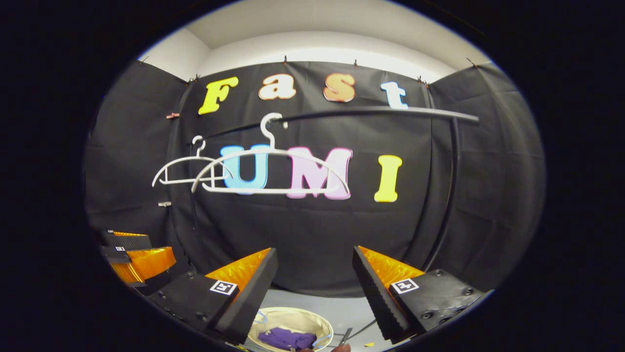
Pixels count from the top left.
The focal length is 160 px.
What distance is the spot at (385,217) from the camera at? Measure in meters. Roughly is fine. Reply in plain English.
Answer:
The distance between the lens and the spot at (385,217) is 0.84 m.
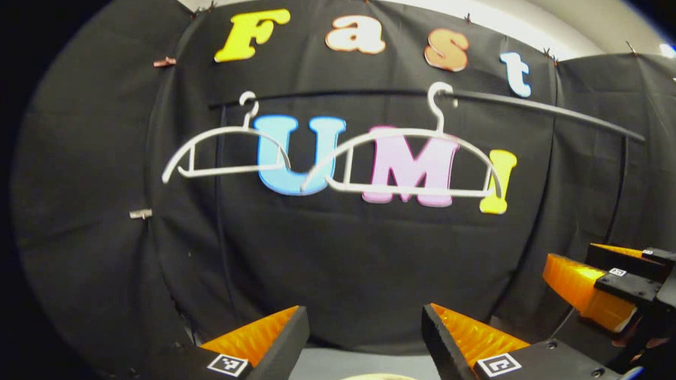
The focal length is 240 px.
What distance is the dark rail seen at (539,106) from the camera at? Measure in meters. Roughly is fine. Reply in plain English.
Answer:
The distance between the lens and the dark rail seen at (539,106) is 0.23 m.
